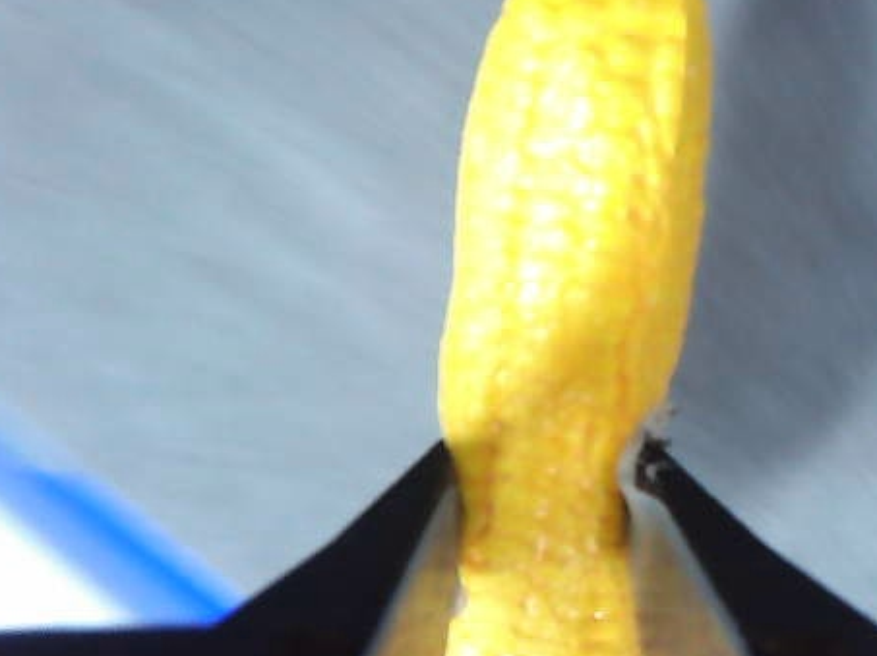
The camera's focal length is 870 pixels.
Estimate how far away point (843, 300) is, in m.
0.202
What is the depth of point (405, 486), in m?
0.111
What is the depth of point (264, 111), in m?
0.224
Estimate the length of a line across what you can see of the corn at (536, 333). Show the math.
Physical size ≈ 3.2 cm
Edges: (446, 325), (679, 348)
Size in pixels = √((679 - 446)² + (348 - 325)²) = 234 px
